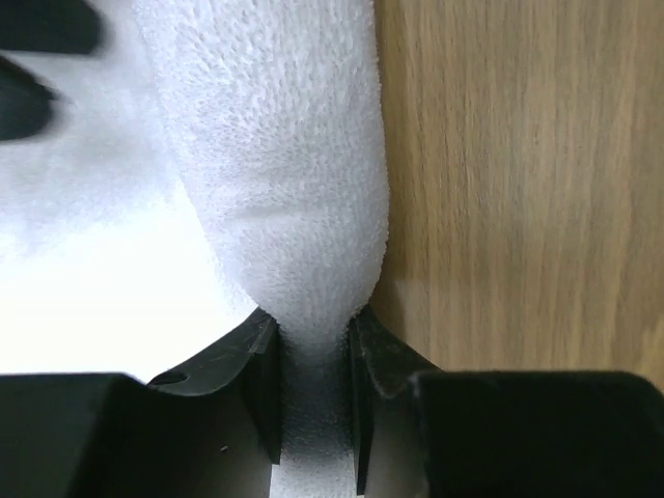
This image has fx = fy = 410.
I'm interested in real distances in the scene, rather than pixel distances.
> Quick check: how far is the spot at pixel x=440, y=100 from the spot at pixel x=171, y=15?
Just about 8.6 cm.
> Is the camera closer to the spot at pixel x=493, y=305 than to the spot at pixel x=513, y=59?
no
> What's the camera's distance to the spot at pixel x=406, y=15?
Its depth is about 12.3 cm.
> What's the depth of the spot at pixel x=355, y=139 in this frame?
I'd estimate 12.8 cm.
